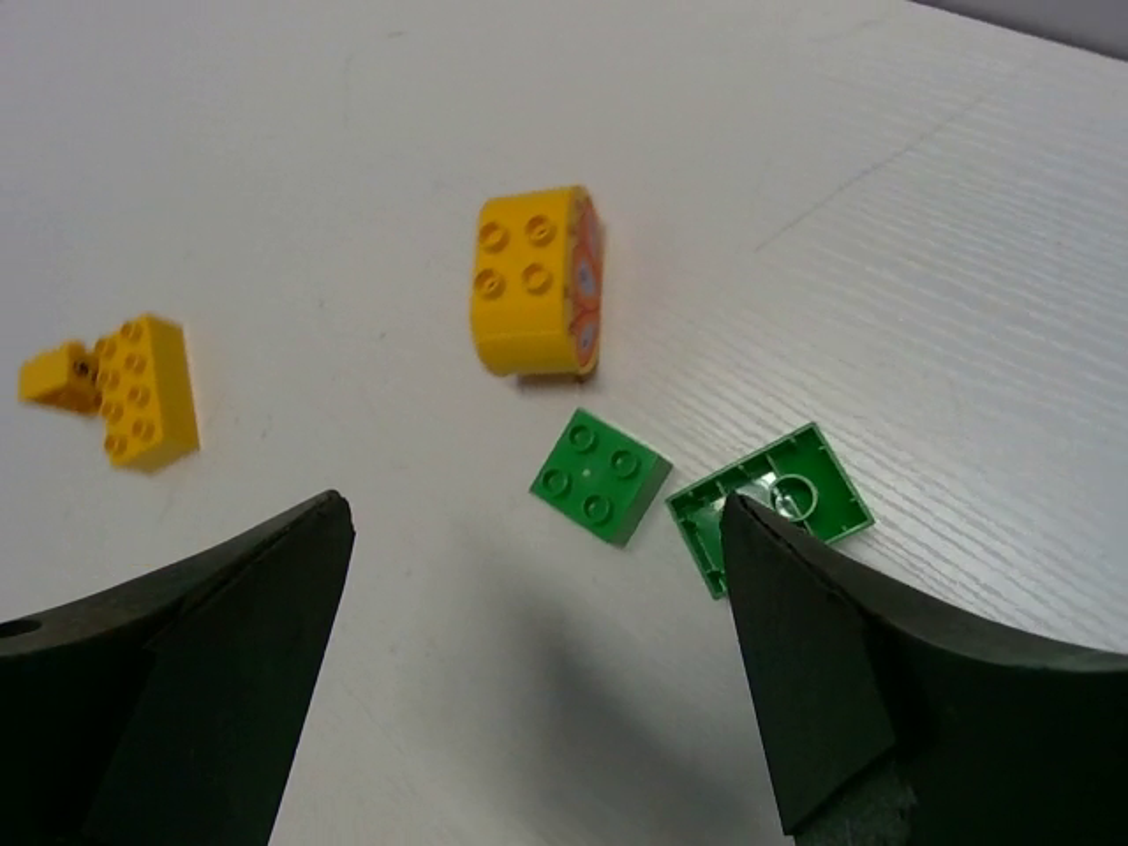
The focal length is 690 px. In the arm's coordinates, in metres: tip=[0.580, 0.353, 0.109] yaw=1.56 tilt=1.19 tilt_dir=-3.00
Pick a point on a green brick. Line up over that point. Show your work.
Green brick: at (601, 476)
Spot straight below the gripper: (629, 548)
Error right in the picture: about -0.004 m
Error up in the picture: about 0.020 m
Picture right, in the arm's axes = (cos(yaw), sin(yaw)) = (cos(1.56), sin(1.56)) = (0.011, 1.000)
Picture up, in the arm's axes = (-sin(yaw), cos(yaw)) = (-1.000, 0.011)
Move = error right * picture right + error up * picture up = -0.004 * (0.011, 1.000) + 0.020 * (-1.000, 0.011) = (-0.020, -0.004) m
Target = tip + move = (0.580, 0.353) + (-0.020, -0.004) = (0.560, 0.349) m
Distance to move = sqrt((-0.020)^2 + (-0.004)^2) = 0.02040 m
Lined up to begin with (within 0.02 m)? 0.02040 >= 0.02, so no
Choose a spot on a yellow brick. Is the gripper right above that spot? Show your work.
Yellow brick: at (538, 265)
Spot straight below the gripper: (629, 548)
Error right in the picture: about -0.016 m
Error up in the picture: about 0.081 m
Picture right, in the arm's axes = (cos(yaw), sin(yaw)) = (cos(1.56), sin(1.56)) = (0.011, 1.000)
Picture up, in the arm's axes = (-sin(yaw), cos(yaw)) = (-1.000, 0.011)
Move = error right * picture right + error up * picture up = -0.016 * (0.011, 1.000) + 0.081 * (-1.000, 0.011) = (-0.081, -0.015) m
Target = tip + move = (0.580, 0.353) + (-0.081, -0.015) = (0.499, 0.338) m
Distance to move = sqrt((-0.081)^2 + (-0.015)^2) = 0.082 m
Lined up (within 0.02 m)? 0.082 >= 0.02, so no
